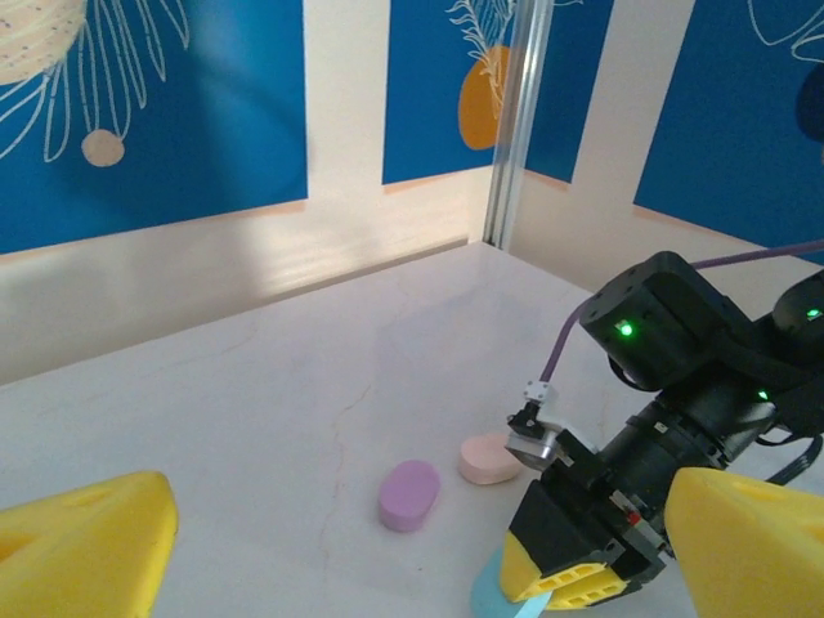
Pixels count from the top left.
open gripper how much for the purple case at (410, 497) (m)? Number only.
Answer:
0.043
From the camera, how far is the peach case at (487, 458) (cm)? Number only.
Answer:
44.3
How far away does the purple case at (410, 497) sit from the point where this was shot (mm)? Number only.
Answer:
395
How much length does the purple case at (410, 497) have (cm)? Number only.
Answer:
6.0
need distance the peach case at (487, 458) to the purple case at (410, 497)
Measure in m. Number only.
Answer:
0.084
